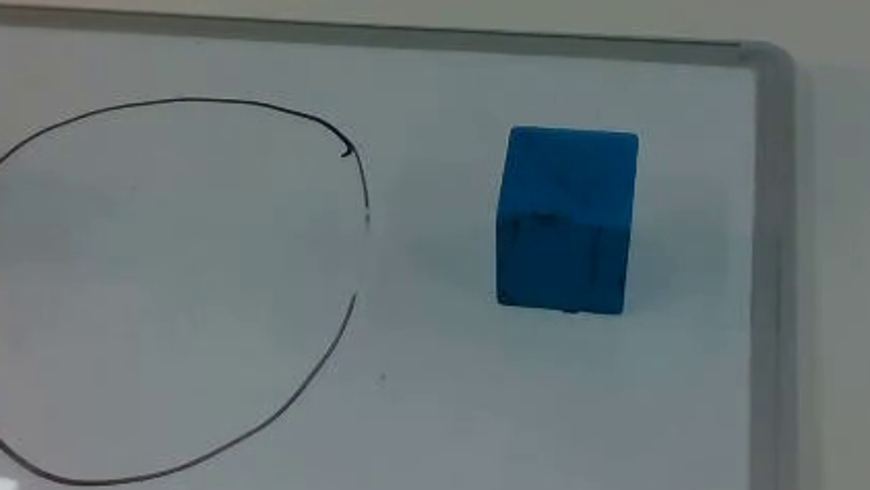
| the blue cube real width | 47 mm |
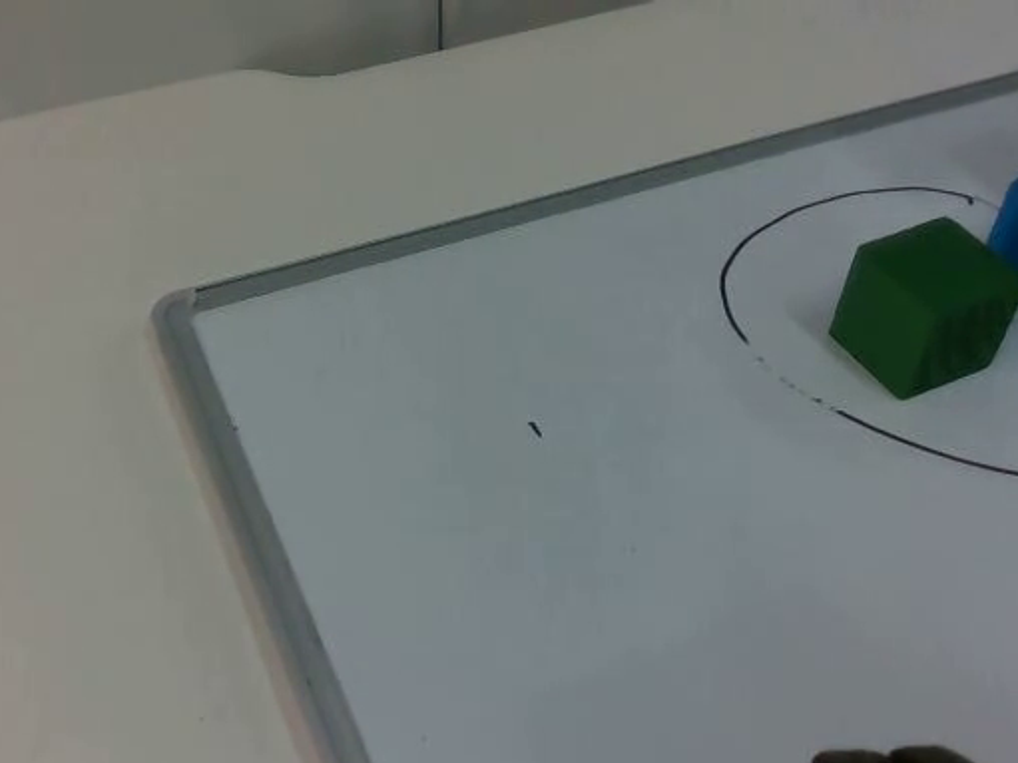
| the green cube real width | 78 mm |
